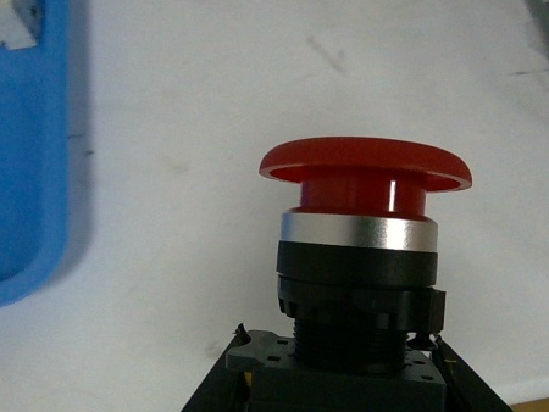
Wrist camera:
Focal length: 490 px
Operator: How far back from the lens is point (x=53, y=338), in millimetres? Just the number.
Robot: 265
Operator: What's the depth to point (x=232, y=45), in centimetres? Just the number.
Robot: 35.2
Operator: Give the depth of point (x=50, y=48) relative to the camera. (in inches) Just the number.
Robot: 13.2
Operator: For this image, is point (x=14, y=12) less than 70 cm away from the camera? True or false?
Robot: True.
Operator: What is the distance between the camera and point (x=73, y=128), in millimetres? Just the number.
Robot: 323
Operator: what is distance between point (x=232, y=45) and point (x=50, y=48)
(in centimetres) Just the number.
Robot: 12.2
